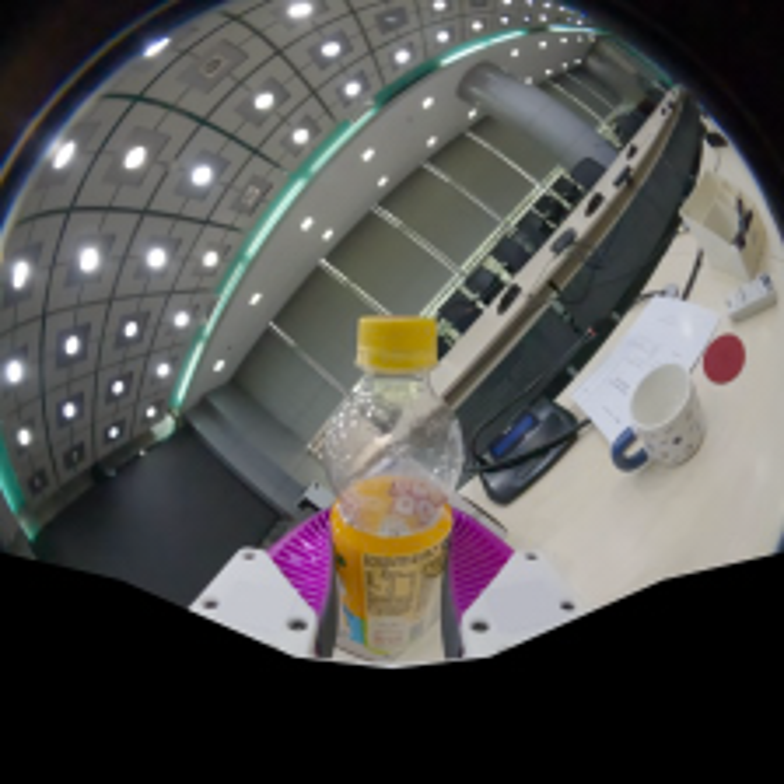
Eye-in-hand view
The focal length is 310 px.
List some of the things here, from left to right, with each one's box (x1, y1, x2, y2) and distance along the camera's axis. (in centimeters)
black chair: [438, 294, 483, 332]; 444.6 cm
black chair: [466, 266, 504, 304]; 445.7 cm
black chair: [494, 238, 536, 276]; 412.8 cm
black chair: [514, 214, 556, 256]; 422.7 cm
black chair: [532, 196, 567, 224]; 435.8 cm
black chair: [553, 175, 584, 206]; 430.6 cm
black chair: [570, 158, 606, 192]; 208.0 cm

